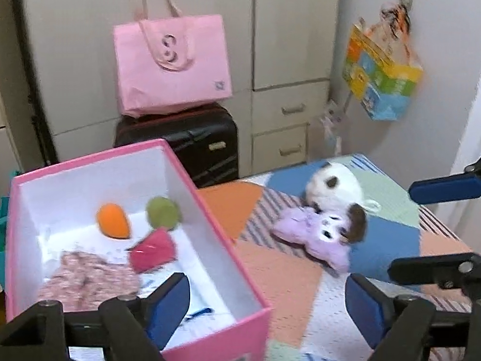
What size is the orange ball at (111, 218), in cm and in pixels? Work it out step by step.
Actual size: about 5.0 cm
Edges: (105, 203), (120, 239)
Size in the image = sqrt((120 - 105)^2 + (239 - 203)^2) = 39 px
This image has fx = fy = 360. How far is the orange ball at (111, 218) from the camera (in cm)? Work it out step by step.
Distance from the camera = focal length * actual size / size in the image = 360 * 5.0 / 39 = 46.2 cm
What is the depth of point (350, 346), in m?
0.348
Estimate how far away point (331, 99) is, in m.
1.420
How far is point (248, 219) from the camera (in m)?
0.498
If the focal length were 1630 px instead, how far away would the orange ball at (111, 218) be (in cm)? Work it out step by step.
Distance from the camera = focal length * actual size / size in the image = 1630 * 5.0 / 39 = 209.0 cm
